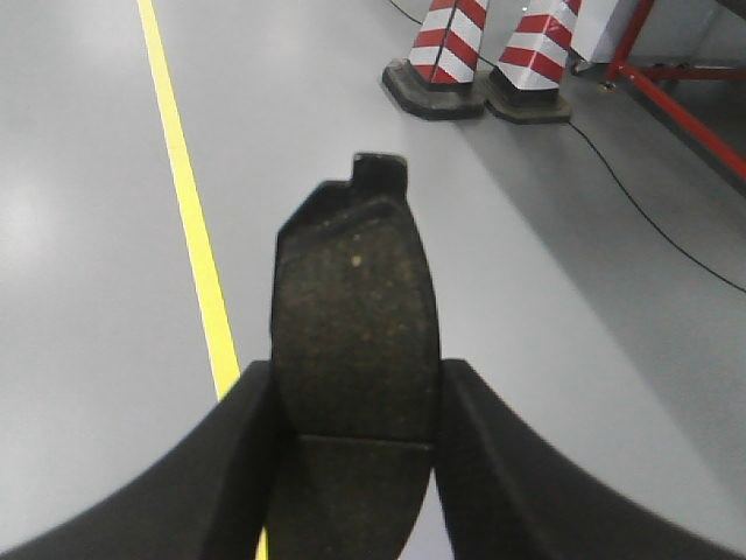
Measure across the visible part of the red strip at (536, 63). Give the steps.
Physical size: about 24.3 cm
Edge pixels: (505, 51), (562, 73)
Apparent size = sqrt((562 - 505)^2 + (73 - 51)^2) = 61 px
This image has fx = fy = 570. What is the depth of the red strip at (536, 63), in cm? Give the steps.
Distance = focal length * physical size / apparent size = 570 * 24.3 / 61 = 227.1 cm
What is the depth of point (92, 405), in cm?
115.0
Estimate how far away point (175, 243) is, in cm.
149.7
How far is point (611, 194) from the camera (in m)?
2.098
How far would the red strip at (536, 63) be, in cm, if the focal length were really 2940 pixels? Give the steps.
Distance = focal length * physical size / apparent size = 2940 * 24.3 / 61 = 1171.2 cm
